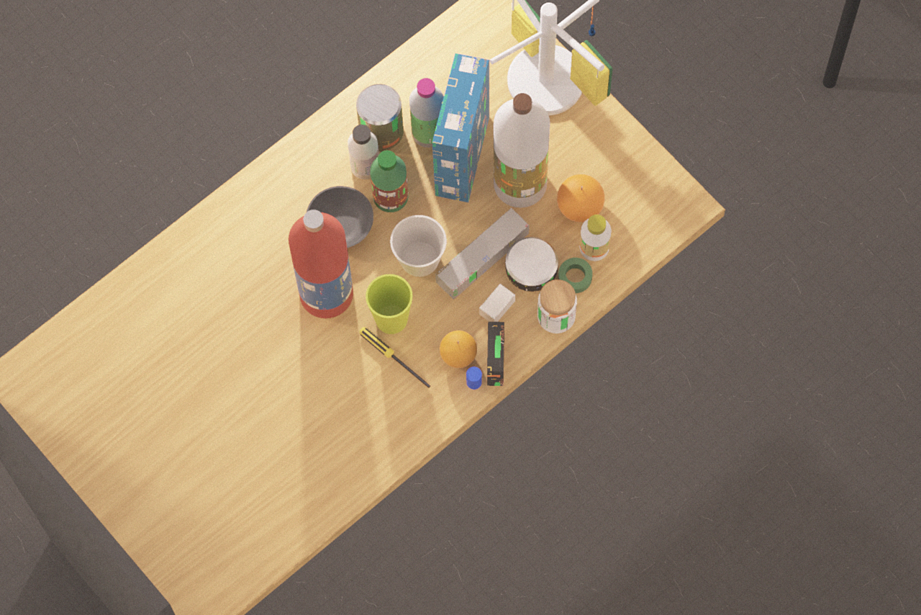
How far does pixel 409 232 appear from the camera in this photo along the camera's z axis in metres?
3.981

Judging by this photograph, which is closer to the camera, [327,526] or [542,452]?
[327,526]

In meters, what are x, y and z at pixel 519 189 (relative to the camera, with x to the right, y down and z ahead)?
(0.095, -0.191, 3.962)

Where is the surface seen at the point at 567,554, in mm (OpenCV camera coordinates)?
(208, 482, 4779)

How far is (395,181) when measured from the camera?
3932 millimetres

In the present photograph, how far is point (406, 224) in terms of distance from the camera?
395.6 centimetres

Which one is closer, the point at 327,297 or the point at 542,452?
the point at 327,297

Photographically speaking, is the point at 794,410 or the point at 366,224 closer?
the point at 366,224

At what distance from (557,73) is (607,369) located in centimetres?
96.8

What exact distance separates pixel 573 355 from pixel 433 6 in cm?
83.5

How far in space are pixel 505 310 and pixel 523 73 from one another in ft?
1.391

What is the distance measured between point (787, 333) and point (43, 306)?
1505 millimetres

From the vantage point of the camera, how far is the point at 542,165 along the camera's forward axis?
12.830 ft

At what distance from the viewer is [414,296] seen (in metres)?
3.981

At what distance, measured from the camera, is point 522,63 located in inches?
161.86

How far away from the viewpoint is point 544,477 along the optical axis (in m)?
4.835

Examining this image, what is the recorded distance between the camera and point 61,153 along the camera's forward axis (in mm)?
5095
